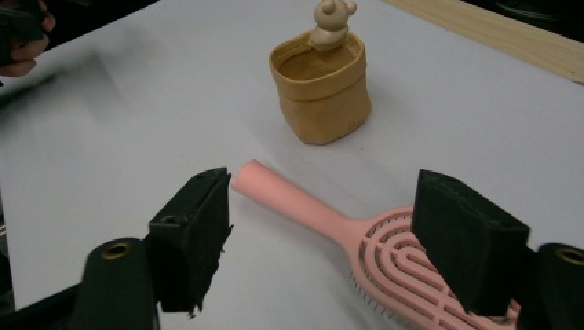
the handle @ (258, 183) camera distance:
231 millimetres
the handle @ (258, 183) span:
89 millimetres
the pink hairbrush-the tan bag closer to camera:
the pink hairbrush
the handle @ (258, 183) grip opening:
24 millimetres
